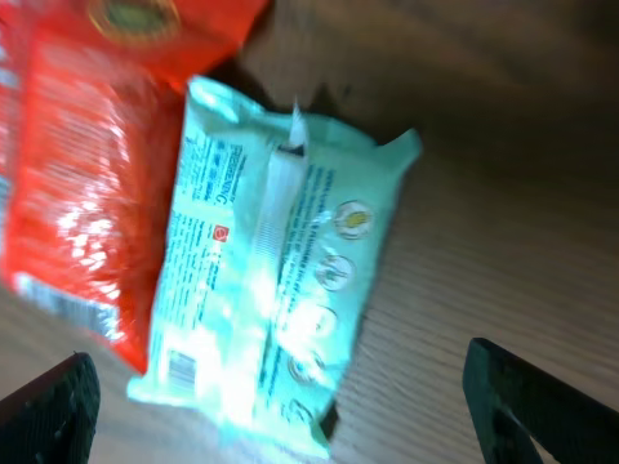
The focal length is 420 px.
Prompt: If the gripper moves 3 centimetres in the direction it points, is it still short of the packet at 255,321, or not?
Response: yes

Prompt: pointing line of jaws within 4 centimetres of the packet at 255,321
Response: yes

